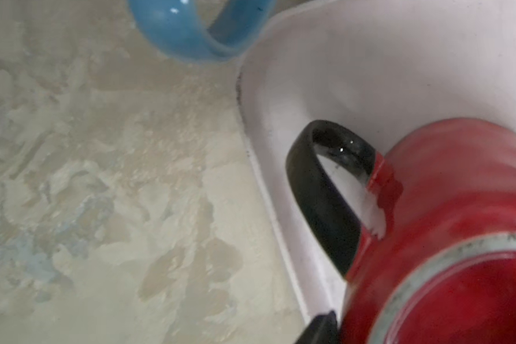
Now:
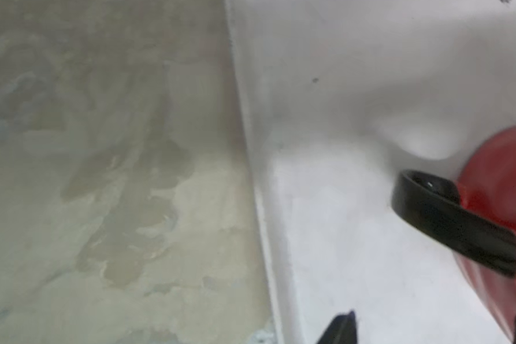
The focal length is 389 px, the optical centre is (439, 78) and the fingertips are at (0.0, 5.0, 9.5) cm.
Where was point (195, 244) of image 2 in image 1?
[255, 326]
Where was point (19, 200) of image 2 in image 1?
[109, 302]
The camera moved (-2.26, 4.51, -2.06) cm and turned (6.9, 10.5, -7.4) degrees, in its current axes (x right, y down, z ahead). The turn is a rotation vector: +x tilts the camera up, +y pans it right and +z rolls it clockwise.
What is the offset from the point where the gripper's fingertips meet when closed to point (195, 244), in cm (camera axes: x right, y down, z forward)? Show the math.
In image 1: (255, 326)
Lens distortion: small
With the camera's turn undone = (255, 326) rotated by (-6.9, -10.5, 7.4) degrees = (91, 399)
Parallax in y = 399 - 244 = 155 px
Pixels from centre = 399 - 78 = 321 px
Depth = (focal length · move down - pixels from centre · move ahead) / parallax = (389 · 4.51 - 321 · (-2.06)) / 155 = (1754.39 - (-661.26)) / 155 = 2415.65 / 155 = 15.6 cm
Right of the camera ≈ -9.8 cm
Down from the camera ≈ 6.2 cm
Offset = (right, down, depth) - fingertips = (-9.8, 6.2, 15.6) - (0.0, 5.0, 9.5) = (-9.8, 1.2, 6.1) cm
Would closing now pinch that exact spot? no
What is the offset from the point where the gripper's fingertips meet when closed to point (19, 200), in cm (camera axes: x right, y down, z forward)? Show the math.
In image 1: (109, 302)
Lens distortion: small
With the camera's turn undone = (109, 302) rotated by (-6.9, -10.5, 7.4) degrees = (-120, 365)
Parallax in y = 365 - 200 = 165 px
Pixels from centre = 365 - 78 = 287 px
Depth = (focal length · move down - pixels from centre · move ahead) / parallax = (389 · 4.51 - 287 · (-2.06)) / 165 = (1754.39 - (-591.22)) / 165 = 2345.61 / 165 = 14.2 cm
Right of the camera ≈ -15.4 cm
Down from the camera ≈ 4.2 cm
Offset = (right, down, depth) - fingertips = (-15.4, 4.2, 14.2) - (0.0, 5.0, 9.5) = (-15.4, -0.8, 4.7) cm
Would closing now pinch that exact spot? no
